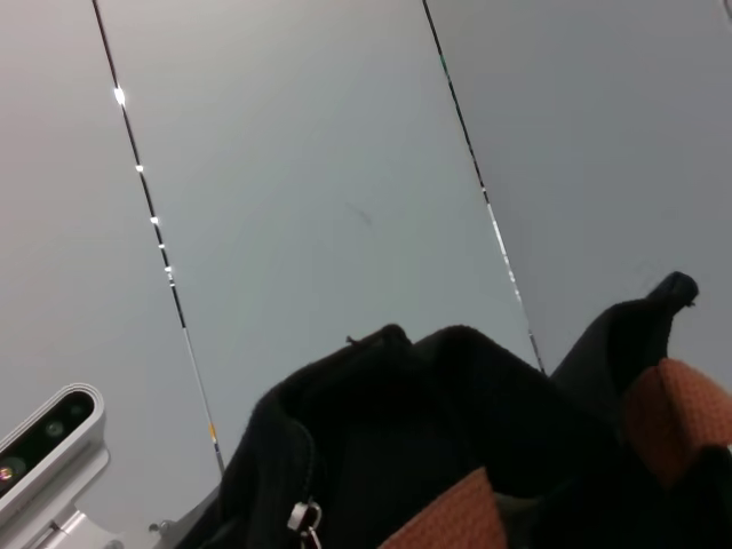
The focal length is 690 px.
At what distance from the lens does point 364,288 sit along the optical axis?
0.858 metres

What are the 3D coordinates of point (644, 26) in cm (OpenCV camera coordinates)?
(24.8, -22.9, 64.2)

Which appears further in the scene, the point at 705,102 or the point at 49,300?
the point at 49,300

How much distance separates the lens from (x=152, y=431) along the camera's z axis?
755mm

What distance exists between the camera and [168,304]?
78.4 centimetres

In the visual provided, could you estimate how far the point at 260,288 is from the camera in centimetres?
81.9

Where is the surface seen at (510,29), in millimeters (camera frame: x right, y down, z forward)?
(159, -287, 811)

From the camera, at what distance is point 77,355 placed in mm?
744

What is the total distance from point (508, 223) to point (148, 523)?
0.553 meters

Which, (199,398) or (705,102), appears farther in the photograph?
(199,398)

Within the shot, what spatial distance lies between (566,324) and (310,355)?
0.310 meters

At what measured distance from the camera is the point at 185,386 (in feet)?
2.540

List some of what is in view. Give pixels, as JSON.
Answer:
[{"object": "zipper", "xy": [305, 518]}]

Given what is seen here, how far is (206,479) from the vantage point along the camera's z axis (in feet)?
2.510

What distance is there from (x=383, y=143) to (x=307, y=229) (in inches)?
6.19

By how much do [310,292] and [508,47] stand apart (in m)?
0.373

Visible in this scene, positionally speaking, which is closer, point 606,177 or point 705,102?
point 705,102

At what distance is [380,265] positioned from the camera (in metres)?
0.870
